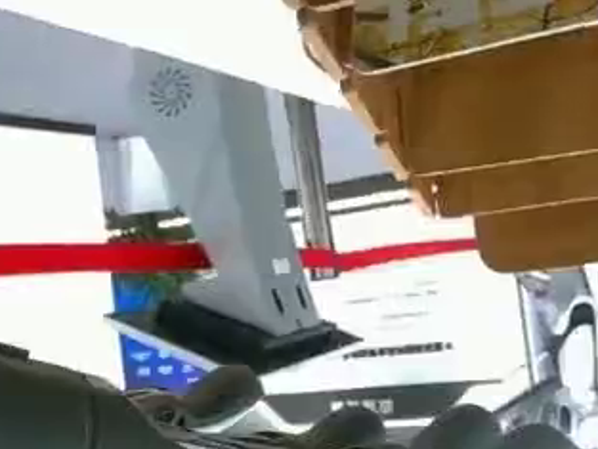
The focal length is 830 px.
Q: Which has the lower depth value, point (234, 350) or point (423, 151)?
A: point (423, 151)
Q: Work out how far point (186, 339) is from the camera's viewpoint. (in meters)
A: 1.45 meters
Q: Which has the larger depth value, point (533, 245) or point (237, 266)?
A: point (237, 266)
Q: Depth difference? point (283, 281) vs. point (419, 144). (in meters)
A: 1.35 meters
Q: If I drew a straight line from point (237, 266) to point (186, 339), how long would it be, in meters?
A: 0.16 meters
